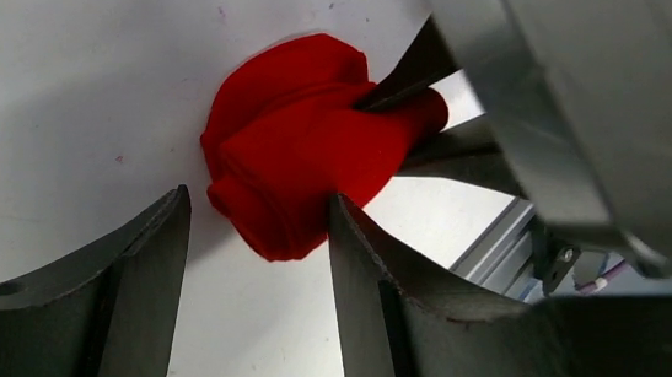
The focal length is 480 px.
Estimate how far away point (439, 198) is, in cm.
26.2
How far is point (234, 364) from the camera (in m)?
0.190
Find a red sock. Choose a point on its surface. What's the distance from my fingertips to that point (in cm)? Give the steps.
Where the fingertips would meet: pixel (257, 201), depth ≈ 14.9 cm
Red sock: pixel (285, 141), depth ≈ 15.2 cm
Forward = object depth - fingertip depth = 15.2 - 14.9 = 0.3 cm
Right of the fingertips ≈ 0.9 cm
Down from the fingertips ≈ -1.8 cm
Distance = √(forward² + right² + down²) = √(0.3² + 0.9² + (-1.8)²) = 2.0 cm
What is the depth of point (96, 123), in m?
0.141
